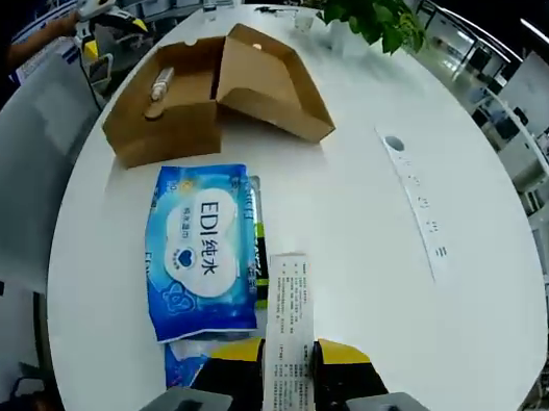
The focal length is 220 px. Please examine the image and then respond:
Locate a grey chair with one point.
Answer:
(18, 178)

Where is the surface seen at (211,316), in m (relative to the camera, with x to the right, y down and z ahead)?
(-0.054, 0.092, 0.163)

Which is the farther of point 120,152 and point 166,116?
point 120,152

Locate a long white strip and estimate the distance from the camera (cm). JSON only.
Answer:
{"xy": [419, 204], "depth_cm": 29.3}

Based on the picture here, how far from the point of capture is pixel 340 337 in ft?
0.633

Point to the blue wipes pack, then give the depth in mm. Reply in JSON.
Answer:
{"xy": [200, 246], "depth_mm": 196}

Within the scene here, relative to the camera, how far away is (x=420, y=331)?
197mm

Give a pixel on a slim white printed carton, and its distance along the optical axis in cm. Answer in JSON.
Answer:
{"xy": [289, 313], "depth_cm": 11.1}

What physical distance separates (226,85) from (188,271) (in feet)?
0.725

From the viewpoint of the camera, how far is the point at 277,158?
0.301 meters

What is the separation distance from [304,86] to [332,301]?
1.152 ft

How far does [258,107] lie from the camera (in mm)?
234

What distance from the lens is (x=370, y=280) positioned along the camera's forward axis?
0.227 metres

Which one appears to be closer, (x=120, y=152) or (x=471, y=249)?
(x=120, y=152)

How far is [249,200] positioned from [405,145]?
33.0cm

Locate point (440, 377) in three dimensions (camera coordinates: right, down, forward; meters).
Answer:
(0.223, 0.222, 0.162)

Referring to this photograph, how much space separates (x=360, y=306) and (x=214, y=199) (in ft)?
0.645

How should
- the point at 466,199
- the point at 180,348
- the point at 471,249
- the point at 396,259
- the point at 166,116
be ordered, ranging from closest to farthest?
the point at 180,348 → the point at 166,116 → the point at 396,259 → the point at 471,249 → the point at 466,199

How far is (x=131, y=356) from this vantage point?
158 millimetres

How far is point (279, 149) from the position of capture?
0.311 metres

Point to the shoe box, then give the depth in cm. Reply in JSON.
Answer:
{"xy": [205, 90], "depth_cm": 37.6}

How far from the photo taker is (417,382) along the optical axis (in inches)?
6.37
